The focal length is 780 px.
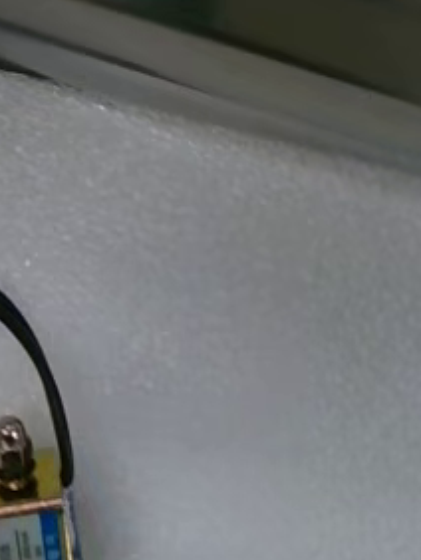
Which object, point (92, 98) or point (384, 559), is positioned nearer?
point (92, 98)

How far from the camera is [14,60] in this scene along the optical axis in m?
0.101

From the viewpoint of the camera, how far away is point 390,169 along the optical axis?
11.5cm

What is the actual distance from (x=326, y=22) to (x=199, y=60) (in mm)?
14

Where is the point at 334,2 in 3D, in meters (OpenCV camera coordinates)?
(0.013, -0.029, 0.085)

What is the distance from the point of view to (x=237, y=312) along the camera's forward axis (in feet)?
0.389

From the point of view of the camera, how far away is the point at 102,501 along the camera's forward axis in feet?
0.406

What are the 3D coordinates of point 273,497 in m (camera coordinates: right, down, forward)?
(0.010, 0.035, 0.127)

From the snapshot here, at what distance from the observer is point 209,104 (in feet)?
0.338

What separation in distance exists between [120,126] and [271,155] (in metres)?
0.022

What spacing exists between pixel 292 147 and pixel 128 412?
0.153 feet

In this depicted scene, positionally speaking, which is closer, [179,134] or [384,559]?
[179,134]

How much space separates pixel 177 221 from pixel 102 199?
11mm

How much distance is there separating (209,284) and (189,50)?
0.128 feet

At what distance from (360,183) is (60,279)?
45 millimetres

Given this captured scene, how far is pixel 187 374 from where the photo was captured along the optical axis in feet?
0.393

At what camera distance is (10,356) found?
0.116 m

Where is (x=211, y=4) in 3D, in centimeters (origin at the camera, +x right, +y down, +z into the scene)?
(0.0, -2.9, 8.3)

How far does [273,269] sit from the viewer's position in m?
0.117

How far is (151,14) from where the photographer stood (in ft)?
0.270
